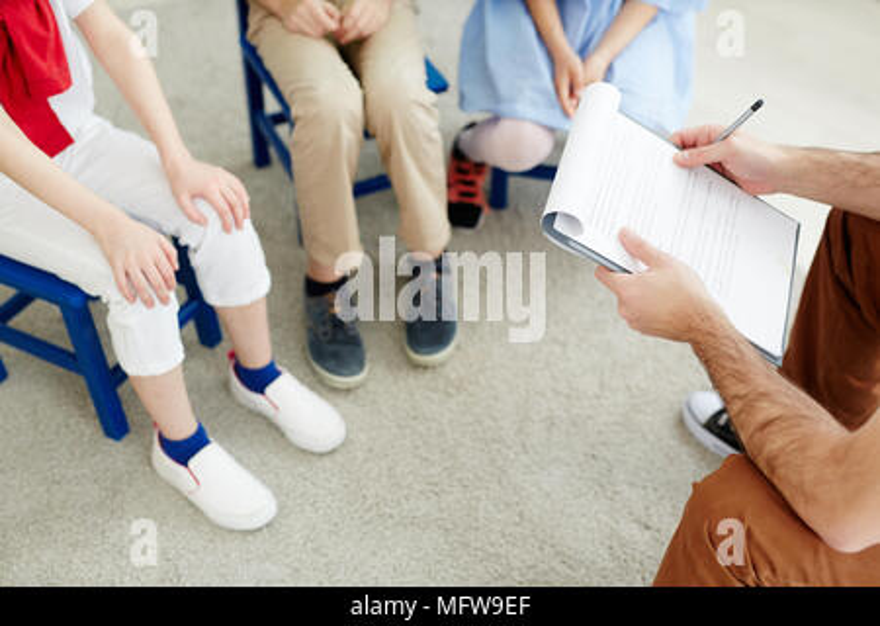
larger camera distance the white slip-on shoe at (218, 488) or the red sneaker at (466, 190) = the red sneaker
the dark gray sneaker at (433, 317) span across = 0.07 m
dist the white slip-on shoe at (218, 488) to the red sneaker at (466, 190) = 0.78 m
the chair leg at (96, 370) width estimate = 0.04 m
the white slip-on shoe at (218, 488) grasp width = 0.09 m
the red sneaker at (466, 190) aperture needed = 0.07 m
